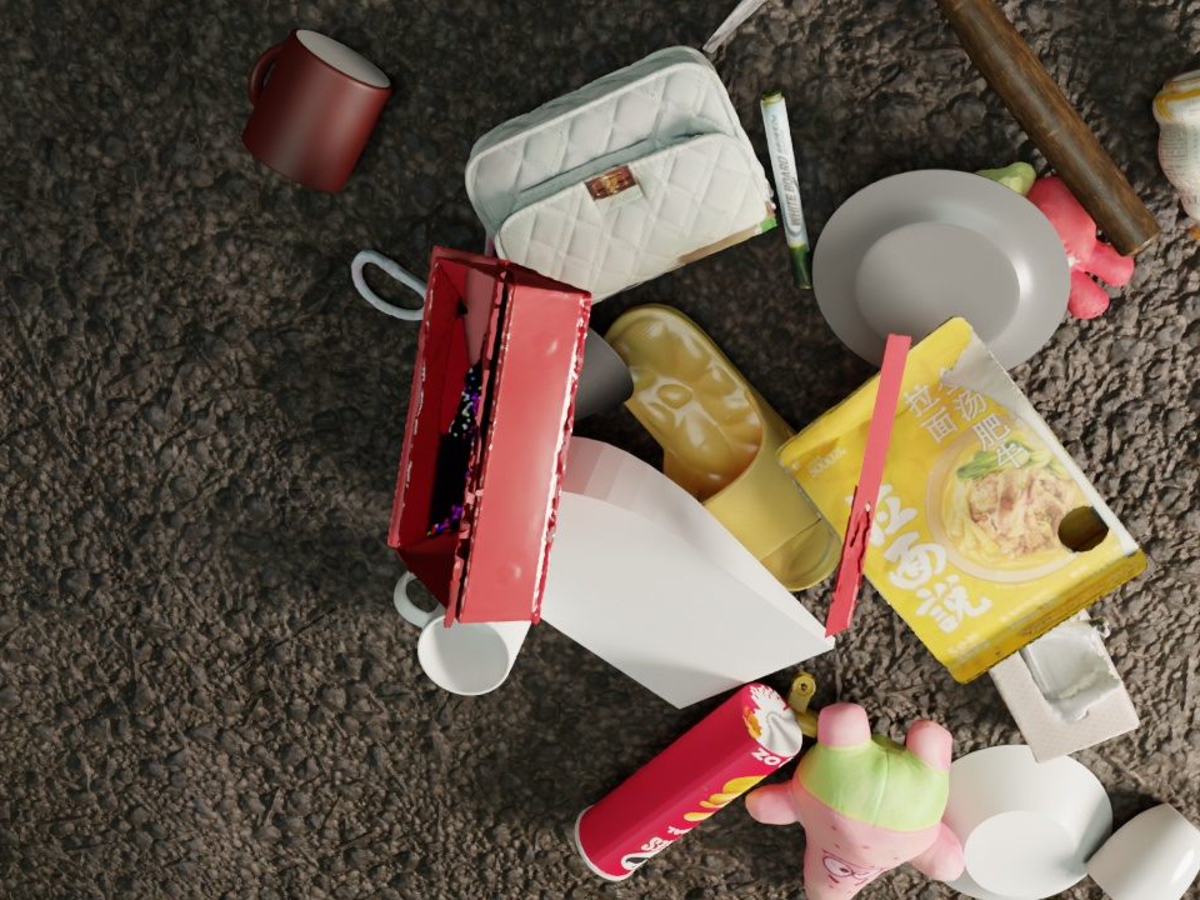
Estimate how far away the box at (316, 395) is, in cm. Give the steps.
Edges: (0, 306), (587, 306)
Real span parallel to the image plane: about 37.6 cm
Span in the image = 587 - 0 = 587 px
Focal length: about 1150 px
Depth = focal length * real span / span in the image = 1150 * 37.6 / 587 = 73.7 cm
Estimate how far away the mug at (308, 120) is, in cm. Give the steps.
Edges: (342, 43), (277, 172)
Real span parallel to the image plane: about 10.0 cm
Span in the image = sqrt((342 - 277)^2 + (172 - 43)^2) = 144 px
Depth = focal length * real span / span in the image = 1150 * 10.0 / 144 = 79.9 cm
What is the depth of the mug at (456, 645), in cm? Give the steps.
Edges: (393, 598), (519, 652)
Real span parallel to the image plane: about 11.0 cm
Span in the image = sqrt((519 - 393)^2 + (652 - 598)^2) = 137 px
Depth = focal length * real span / span in the image = 1150 * 11.0 / 137 = 92.3 cm
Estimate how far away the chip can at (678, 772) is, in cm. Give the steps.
Edges: (586, 864), (789, 706)
Real span parallel to the image plane: about 21.6 cm
Span in the image = sqrt((789 - 586)^2 + (864 - 706)^2) = 257 px
Depth = focal length * real span / span in the image = 1150 * 21.6 / 257 = 96.7 cm
